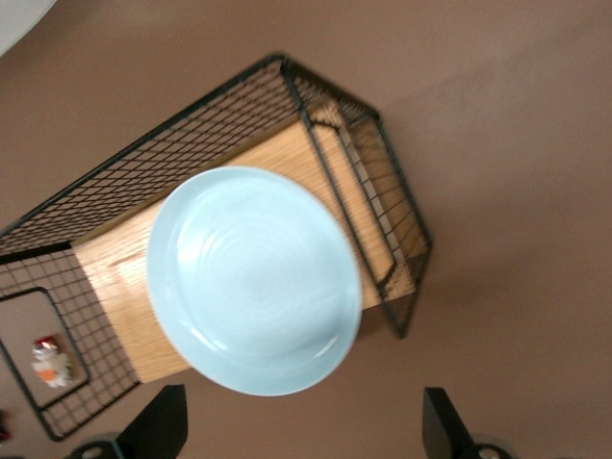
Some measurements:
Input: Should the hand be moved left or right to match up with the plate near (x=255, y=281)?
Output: left
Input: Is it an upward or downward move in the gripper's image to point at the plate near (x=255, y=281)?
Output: up
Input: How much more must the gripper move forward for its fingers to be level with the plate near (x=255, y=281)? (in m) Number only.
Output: 0.154
